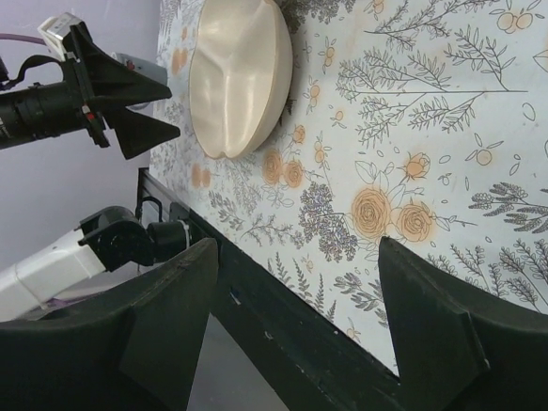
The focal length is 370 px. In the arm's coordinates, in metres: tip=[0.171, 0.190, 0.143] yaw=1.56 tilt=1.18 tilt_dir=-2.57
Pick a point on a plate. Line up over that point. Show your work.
Plate: at (241, 69)
Where the gripper would land: (468, 230)
Offset right in the picture ≈ -0.232 m
Offset up in the picture ≈ 0.160 m
Picture right, in the arm's axes = (cos(yaw), sin(yaw)) = (cos(1.56), sin(1.56)) = (0.011, 1.000)
Picture up, in the arm's axes = (-sin(yaw), cos(yaw)) = (-1.000, 0.011)
Move = offset right * picture right + offset up * picture up = -0.232 * (0.011, 1.000) + 0.160 * (-1.000, 0.011) = (-0.163, -0.230) m
New position = tip + move = (0.171, 0.190) + (-0.163, -0.230) = (0.008, -0.040) m
Distance to move = sqrt((-0.163)^2 + (-0.230)^2) = 0.282 m
Lined up already (within 0.02 m)? 0.282 >= 0.02, so no
